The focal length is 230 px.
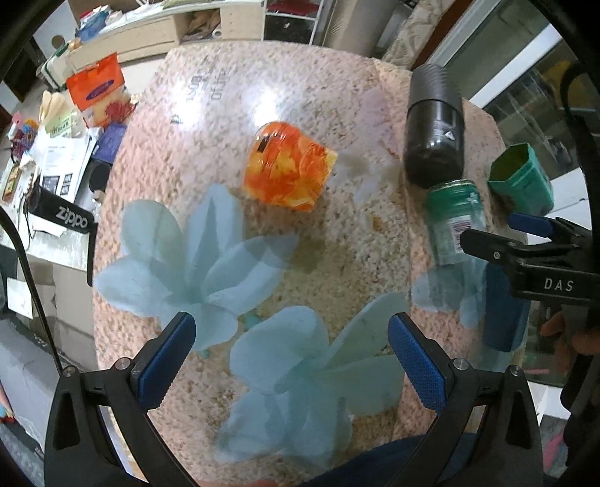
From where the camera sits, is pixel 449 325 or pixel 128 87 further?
pixel 128 87

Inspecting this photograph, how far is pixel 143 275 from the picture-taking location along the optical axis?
17.3cm

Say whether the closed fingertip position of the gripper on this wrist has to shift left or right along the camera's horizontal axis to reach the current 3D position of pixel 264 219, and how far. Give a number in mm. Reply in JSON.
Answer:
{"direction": "left", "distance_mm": 27}

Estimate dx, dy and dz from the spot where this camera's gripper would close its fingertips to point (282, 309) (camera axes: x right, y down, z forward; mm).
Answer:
(-10, 16, 57)

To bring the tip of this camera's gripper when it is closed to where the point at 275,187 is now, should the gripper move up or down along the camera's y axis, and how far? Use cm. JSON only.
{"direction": "up", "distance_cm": 7.7}

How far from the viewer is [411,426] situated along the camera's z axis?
184 mm

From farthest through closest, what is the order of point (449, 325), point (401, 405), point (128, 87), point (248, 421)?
point (128, 87) → point (449, 325) → point (401, 405) → point (248, 421)

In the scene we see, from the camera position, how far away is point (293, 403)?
17.5cm

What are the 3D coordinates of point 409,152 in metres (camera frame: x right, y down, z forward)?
(0.113, -0.096, 0.193)

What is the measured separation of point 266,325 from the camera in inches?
7.23

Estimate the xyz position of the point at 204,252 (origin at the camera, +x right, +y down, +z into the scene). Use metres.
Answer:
(-0.077, 0.003, 0.185)

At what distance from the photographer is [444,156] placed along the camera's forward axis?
168 mm

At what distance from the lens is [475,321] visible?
0.706ft

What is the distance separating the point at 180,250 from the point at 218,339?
0.08 meters

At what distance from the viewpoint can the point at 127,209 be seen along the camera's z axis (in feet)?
0.59

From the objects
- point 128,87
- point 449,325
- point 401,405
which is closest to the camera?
point 401,405

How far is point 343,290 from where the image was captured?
19.7 centimetres

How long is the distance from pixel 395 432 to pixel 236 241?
271 mm

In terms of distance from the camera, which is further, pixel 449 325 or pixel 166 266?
pixel 449 325

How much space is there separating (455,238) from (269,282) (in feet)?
0.57

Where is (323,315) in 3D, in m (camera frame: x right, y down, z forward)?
(0.025, 0.057, 0.192)

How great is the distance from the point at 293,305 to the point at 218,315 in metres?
0.06

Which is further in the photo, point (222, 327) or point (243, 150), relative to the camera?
point (243, 150)

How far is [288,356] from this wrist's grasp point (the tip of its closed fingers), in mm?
77

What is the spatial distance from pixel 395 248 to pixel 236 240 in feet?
0.49

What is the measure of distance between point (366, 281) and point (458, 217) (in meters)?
0.11

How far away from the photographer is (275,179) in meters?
0.15
